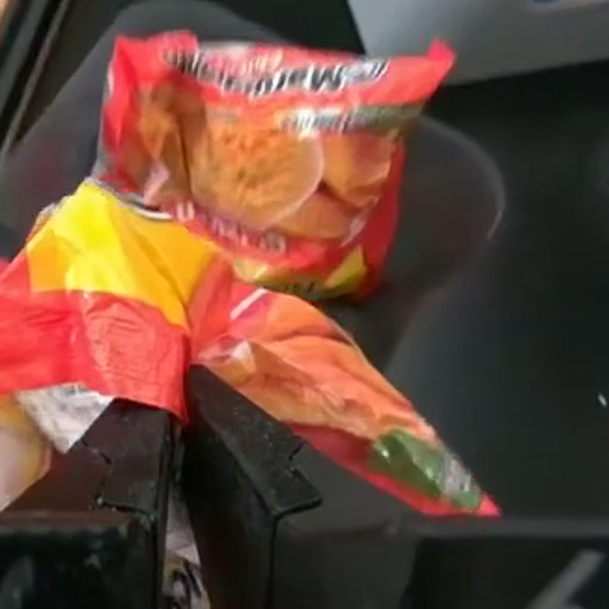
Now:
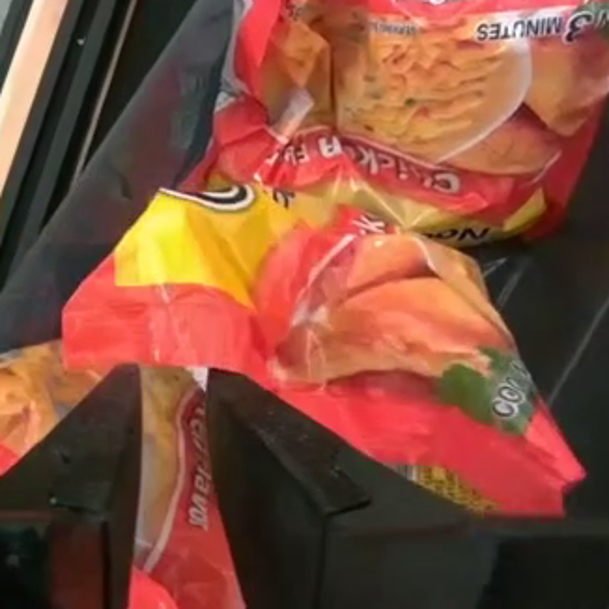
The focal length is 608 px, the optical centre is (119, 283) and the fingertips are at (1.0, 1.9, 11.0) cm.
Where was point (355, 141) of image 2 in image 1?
[205, 206]
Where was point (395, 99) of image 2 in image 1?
[230, 172]
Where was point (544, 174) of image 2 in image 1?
[352, 240]
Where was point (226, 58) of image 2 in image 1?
[99, 133]
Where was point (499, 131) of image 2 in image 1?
[309, 202]
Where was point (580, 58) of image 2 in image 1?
[357, 148]
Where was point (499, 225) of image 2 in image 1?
[322, 281]
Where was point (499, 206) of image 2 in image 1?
[319, 265]
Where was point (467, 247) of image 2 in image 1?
[307, 303]
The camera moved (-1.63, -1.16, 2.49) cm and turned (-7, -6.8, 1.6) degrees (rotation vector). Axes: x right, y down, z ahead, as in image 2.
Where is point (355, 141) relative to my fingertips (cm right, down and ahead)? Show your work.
Match in image 1: (205, 206)
Lens distortion: small
Without the rotation = (205, 206) rotated by (7, 6.8, -1.6) degrees = (280, 122)
Parallax in x = 280 − 355 = -75 px
Pixels from centre = 280 − 119 = 161 px
Depth = (focal length × move right − pixels from centre × move ahead) ÷ parallax = (608 × (-1.63) − 161 × 2.49) ÷ (-75) = (-991.04 − 400.89) ÷ (-75) = -1391.93 ÷ (-75) = 18.6 cm
Right of the camera = (x − centre x) × depth ÷ focal length = (355 − 119) × 18.6 ÷ 608 = 7.2 cm
Down from the camera = (y − centre y) × depth ÷ focal length = (141 − 283) × 18.6 ÷ 608 = -4.3 cm
From the fingertips = (right, down, depth) − fingertips = (7.2, -4.3, 18.6) − (1.0, 1.9, 11.0) = (6.2, -6.2, 7.6) cm
Between the fingers? no
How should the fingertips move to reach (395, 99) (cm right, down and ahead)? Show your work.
Match in image 1: (230, 172)
Lens distortion: small
Without the rotation = (230, 172) rotated by (7, 6.8, -1.6) degrees = (307, 84)
Parallax in x = 307 − 395 = -88 px
Pixels from centre = 307 − 119 = 188 px
Depth = (focal length × move right − pixels from centre × move ahead) ÷ parallax = (608 × (-1.63) − 188 × 2.49) ÷ (-88) = (-991.04 − 468.12) ÷ (-88) = -1459.16 ÷ (-88) = 16.6 cm
Right of the camera = (x − centre x) × depth ÷ focal length = (395 − 119) × 16.6 ÷ 608 = 7.5 cm
Down from the camera = (y − centre y) × depth ÷ focal length = (99 − 283) × 16.6 ÷ 608 = -5.0 cm
From the fingertips = (right, down, depth) − fingertips = (7.5, -5.0, 16.6) − (1.0, 1.9, 11.0) = (6.5, -6.9, 5.6) cm
Between the fingers? no
